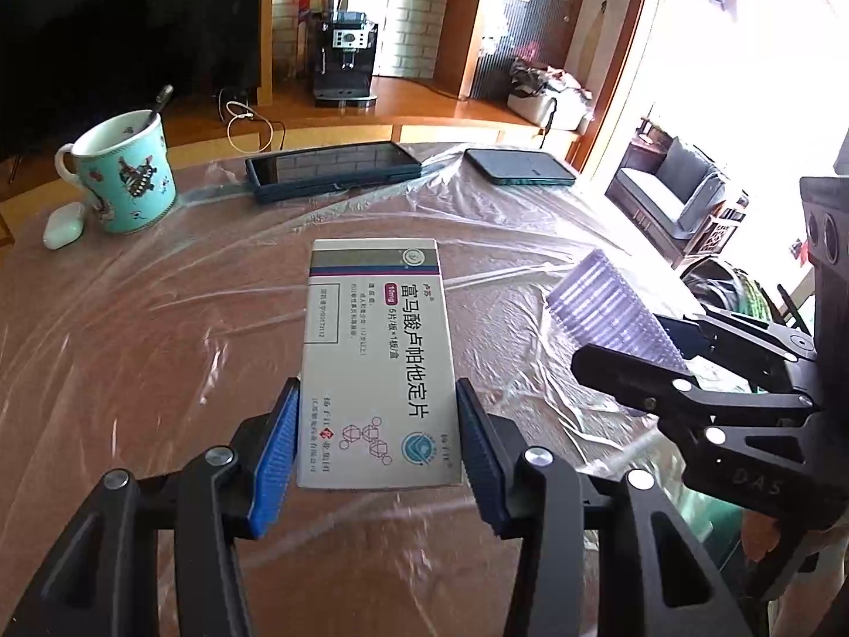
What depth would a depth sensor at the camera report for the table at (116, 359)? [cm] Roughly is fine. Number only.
18
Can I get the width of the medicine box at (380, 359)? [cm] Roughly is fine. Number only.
5
